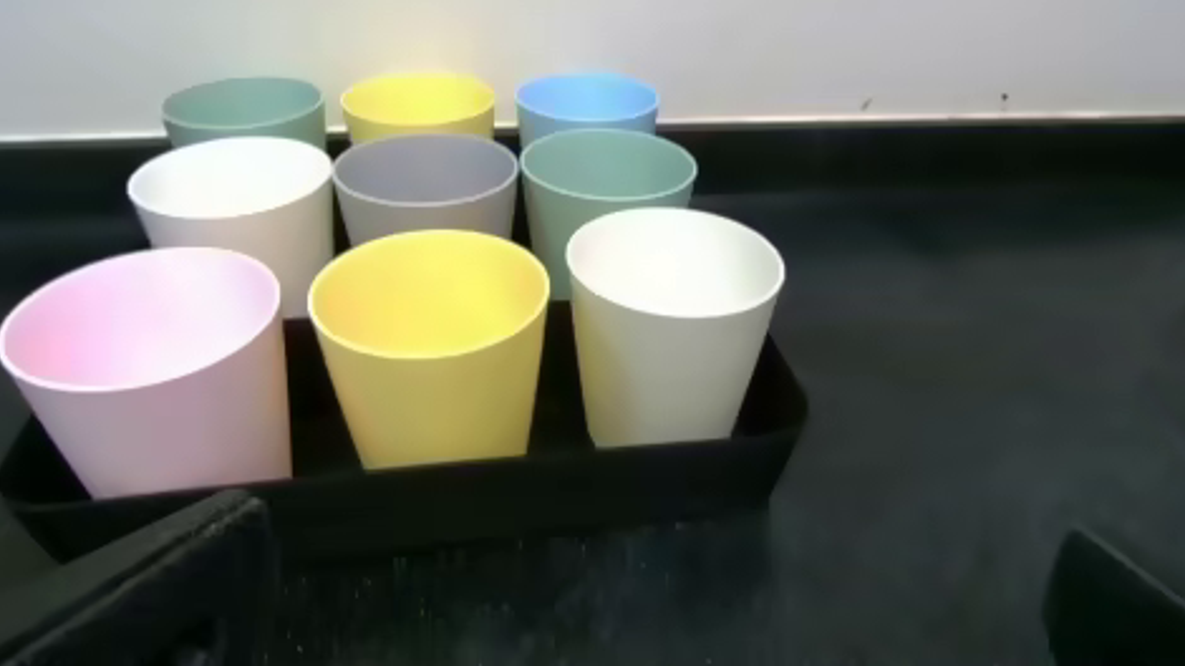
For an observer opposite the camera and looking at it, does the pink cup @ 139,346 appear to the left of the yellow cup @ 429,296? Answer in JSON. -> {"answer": "no"}
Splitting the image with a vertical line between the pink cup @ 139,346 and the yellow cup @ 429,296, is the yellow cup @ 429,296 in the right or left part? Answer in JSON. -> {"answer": "right"}
